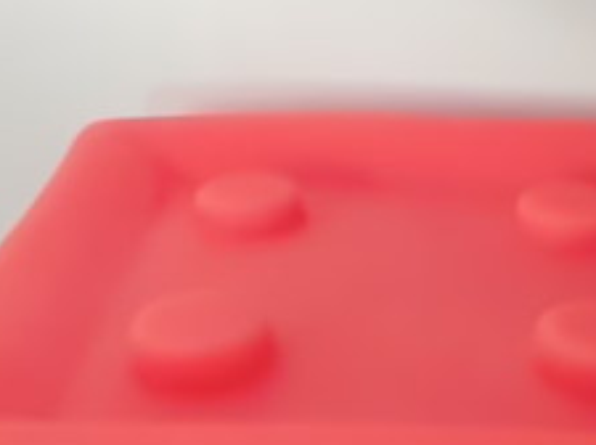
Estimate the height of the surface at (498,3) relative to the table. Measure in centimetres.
0.0

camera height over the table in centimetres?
11.8

